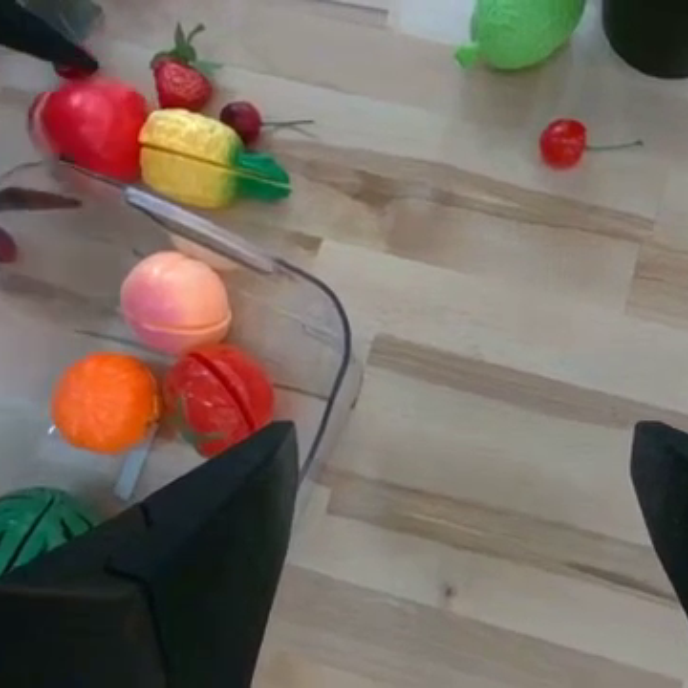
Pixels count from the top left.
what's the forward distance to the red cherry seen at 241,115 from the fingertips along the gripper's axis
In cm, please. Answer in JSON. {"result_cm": 27.3}
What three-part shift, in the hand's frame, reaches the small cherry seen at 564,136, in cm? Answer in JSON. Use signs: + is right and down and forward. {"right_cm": 6.6, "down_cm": -4.2, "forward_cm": 25.5}
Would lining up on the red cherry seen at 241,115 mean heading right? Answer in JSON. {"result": false}
